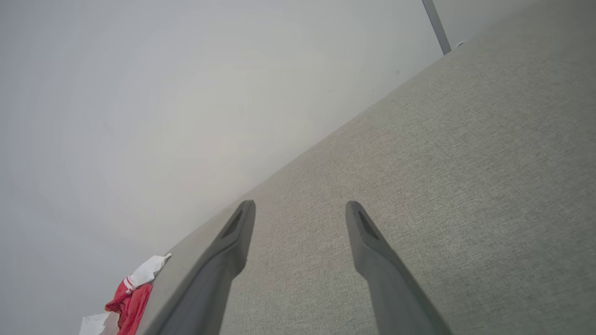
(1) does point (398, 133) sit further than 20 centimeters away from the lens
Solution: yes
